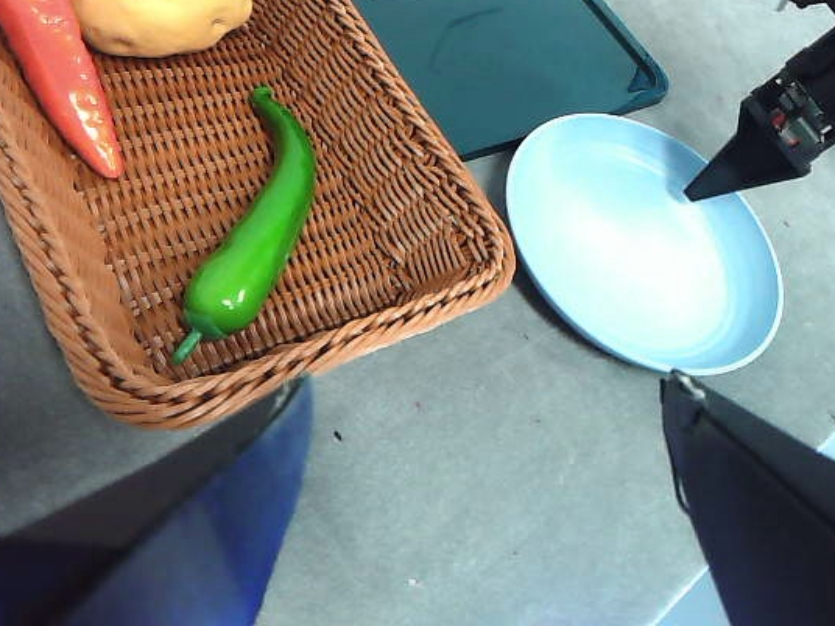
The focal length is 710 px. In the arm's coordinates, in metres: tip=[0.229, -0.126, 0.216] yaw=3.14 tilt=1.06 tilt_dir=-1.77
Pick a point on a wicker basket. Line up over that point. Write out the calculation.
Wicker basket: at (404, 251)
Spot straight below the gripper: (321, 622)
Gap right in the image: about 0.015 m
Gap up in the image: about 0.174 m
Image right, in the arm's axes = (cos(yaw), sin(yaw)) = (cos(3.14), sin(3.14)) = (-1.000, 0.002)
Image up, in the arm's axes = (-sin(yaw), cos(yaw)) = (-0.002, -1.000)
Move = gap right * image right + gap up * image up = 0.015 * (-1.000, 0.002) + 0.174 * (-0.002, -1.000) = (-0.015, -0.174) m
Goal = tip + move = (0.229, -0.126) + (-0.015, -0.174) = (0.214, -0.300) m
Distance to move = sqrt((-0.015)^2 + (-0.174)^2) = 0.175 m
Lined up to begin with (within 0.02 m)? 0.175 >= 0.02, so no
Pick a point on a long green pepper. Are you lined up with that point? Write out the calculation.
Long green pepper: at (231, 287)
Spot straight below the gripper: (321, 622)
Gap right in the image: about -0.063 m
Gap up in the image: about 0.117 m
Image right, in the arm's axes = (cos(yaw), sin(yaw)) = (cos(3.14), sin(3.14)) = (-1.000, 0.002)
Image up, in the arm's axes = (-sin(yaw), cos(yaw)) = (-0.002, -1.000)
Move = gap right * image right + gap up * image up = -0.063 * (-1.000, 0.002) + 0.117 * (-0.002, -1.000) = (0.063, -0.117) m
Goal = tip + move = (0.229, -0.126) + (0.063, -0.117) = (0.292, -0.243) m
Distance to move = sqrt(0.063^2 + (-0.117)^2) = 0.133 m
Lined up (within 0.02 m)? 0.133 >= 0.02, so no
